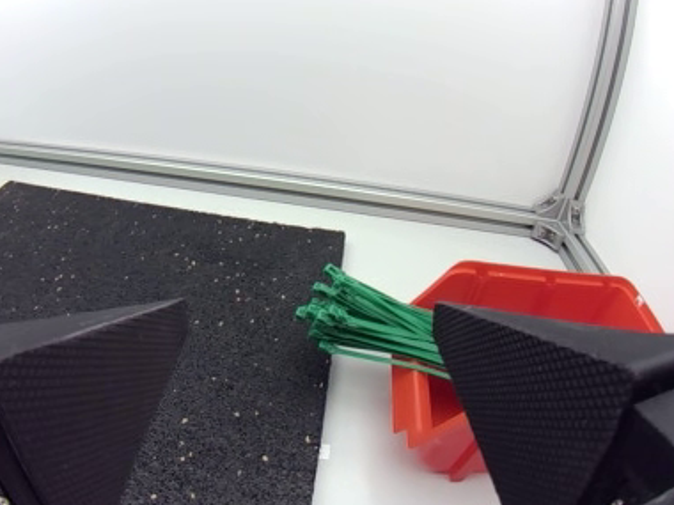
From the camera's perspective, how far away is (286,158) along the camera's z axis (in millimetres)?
631

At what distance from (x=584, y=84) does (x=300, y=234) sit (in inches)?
19.75

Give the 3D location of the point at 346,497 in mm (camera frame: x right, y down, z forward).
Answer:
(10, 190, 270)

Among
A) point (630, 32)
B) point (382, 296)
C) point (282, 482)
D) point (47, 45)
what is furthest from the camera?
point (47, 45)

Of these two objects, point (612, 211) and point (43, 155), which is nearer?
point (612, 211)

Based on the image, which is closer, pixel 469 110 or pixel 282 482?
pixel 282 482

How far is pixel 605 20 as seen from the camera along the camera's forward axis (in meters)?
0.434

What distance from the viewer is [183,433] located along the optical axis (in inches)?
11.10

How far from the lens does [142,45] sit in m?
0.529

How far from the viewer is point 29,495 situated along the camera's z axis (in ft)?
0.126

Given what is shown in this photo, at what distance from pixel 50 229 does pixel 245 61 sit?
37.9cm

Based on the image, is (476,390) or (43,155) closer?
(476,390)

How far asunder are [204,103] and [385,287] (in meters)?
0.399

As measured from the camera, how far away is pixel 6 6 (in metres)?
0.467

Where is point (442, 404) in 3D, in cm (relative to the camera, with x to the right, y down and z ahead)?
(9.8, 14.3, 34.7)

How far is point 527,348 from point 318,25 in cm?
56.0

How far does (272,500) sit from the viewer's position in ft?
0.821

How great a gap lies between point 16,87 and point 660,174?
110.2 centimetres

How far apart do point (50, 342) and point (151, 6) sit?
638 millimetres

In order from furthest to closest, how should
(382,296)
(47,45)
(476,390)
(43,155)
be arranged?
(43,155) > (47,45) > (382,296) > (476,390)

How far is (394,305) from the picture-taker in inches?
13.11

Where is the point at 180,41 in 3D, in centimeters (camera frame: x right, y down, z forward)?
(-24.2, -32.2, 52.7)

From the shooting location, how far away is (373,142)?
0.607m
